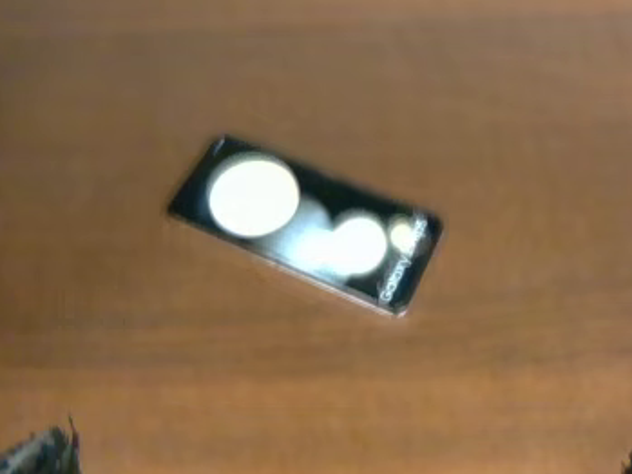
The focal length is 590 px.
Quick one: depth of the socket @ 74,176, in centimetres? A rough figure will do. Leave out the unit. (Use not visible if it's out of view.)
not visible
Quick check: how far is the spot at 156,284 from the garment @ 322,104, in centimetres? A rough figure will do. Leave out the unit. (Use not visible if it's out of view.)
not visible
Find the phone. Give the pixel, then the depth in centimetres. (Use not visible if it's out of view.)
308,227, 37 centimetres
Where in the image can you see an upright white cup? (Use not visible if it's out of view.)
not visible
